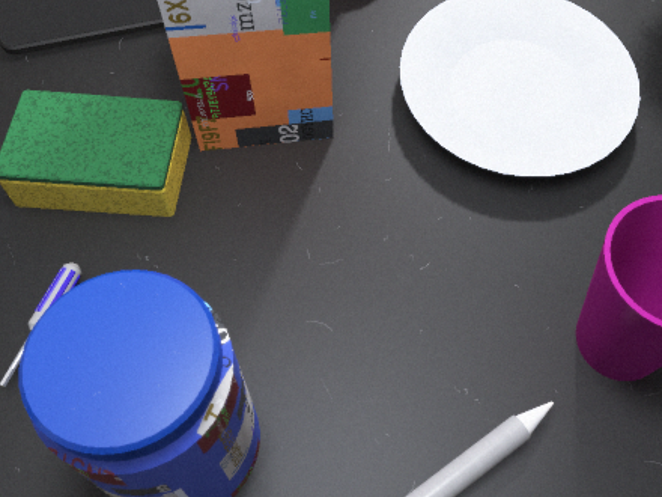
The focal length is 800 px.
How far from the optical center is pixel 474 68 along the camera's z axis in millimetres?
548

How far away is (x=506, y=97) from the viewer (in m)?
0.54

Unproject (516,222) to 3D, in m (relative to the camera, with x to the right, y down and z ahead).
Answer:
(0.118, -0.017, 0.494)

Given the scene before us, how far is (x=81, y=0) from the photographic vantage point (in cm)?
57.5

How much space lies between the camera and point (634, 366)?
1.357ft

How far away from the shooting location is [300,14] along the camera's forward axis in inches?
16.66

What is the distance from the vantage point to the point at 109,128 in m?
0.49

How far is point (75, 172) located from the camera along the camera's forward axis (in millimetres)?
474

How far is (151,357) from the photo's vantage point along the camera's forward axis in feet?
1.03

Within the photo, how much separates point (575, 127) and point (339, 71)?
16.8 centimetres

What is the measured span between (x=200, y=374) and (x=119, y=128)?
0.23m

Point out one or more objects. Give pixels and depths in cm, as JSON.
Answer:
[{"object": "sponge", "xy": [95, 154], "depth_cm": 47.9}, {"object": "jar", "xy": [142, 395], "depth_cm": 30.8}, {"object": "marker", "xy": [441, 488], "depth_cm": 40.7}]

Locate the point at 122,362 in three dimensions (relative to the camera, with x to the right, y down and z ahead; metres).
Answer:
(-0.078, 0.042, 0.314)
